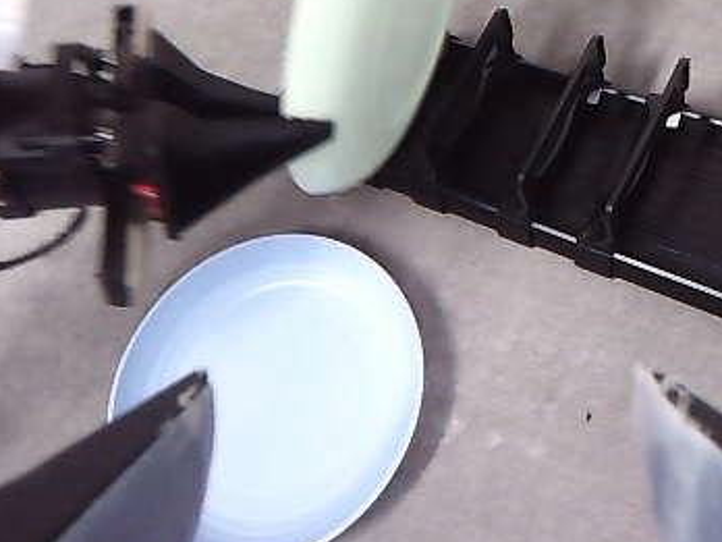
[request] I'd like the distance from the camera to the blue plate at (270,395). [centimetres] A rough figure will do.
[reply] Approx. 59 cm
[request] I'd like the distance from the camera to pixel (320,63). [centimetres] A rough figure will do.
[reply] Approx. 44 cm
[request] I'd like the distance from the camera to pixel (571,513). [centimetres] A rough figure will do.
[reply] Approx. 50 cm
